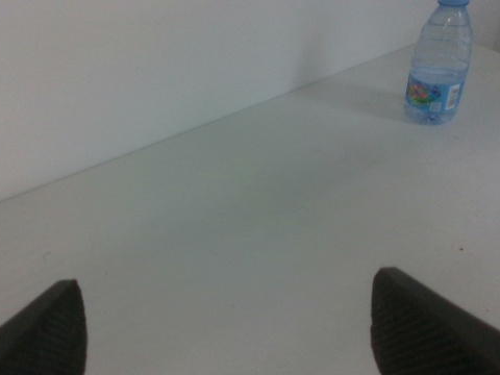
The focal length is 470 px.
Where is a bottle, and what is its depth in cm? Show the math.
Location: (435, 68)
Opposite edges: (413, 56), (469, 66)
Size in pixels = sqrt((469 - 413)^2 + (66 - 56)^2) = 57 px
True size ≈ 6.4 cm
Depth = focal length * true size / size in pixels = 470 * 6.4 / 57 = 52.8 cm
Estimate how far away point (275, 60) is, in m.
0.654
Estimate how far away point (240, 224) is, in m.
0.500
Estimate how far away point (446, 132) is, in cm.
58.5
